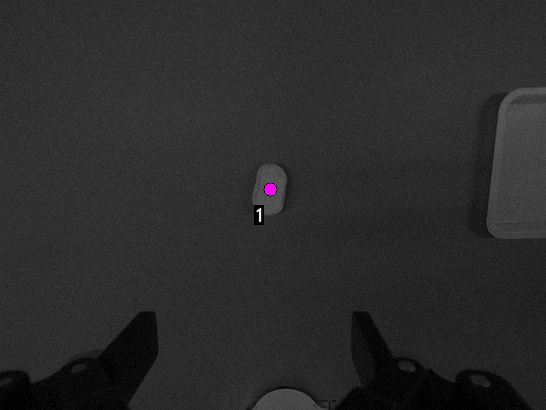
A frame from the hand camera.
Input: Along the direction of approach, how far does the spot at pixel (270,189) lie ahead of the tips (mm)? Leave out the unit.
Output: 422
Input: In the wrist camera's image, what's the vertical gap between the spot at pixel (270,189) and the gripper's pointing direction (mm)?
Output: up: 59
